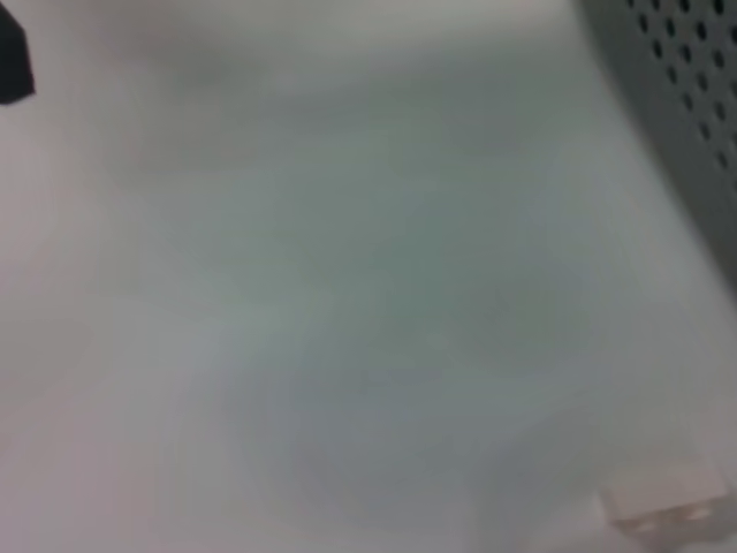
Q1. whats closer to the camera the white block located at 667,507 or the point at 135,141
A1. The white block located at 667,507

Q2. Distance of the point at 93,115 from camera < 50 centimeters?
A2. Yes

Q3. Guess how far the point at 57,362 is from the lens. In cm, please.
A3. Approximately 23.1 centimeters

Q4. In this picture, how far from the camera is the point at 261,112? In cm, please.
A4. Approximately 26.2 centimeters

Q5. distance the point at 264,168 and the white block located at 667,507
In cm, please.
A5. Approximately 17.2 centimeters

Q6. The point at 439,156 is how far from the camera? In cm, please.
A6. Approximately 25.5 centimeters

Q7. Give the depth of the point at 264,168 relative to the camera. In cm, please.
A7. Approximately 25.4 centimeters

